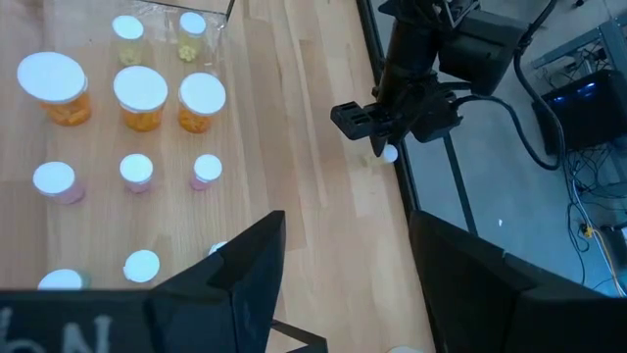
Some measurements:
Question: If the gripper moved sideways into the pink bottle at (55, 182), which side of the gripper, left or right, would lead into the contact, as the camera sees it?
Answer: left

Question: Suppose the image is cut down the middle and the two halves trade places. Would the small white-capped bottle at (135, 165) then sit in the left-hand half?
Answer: no

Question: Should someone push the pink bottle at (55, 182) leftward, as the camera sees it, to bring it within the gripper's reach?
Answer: no

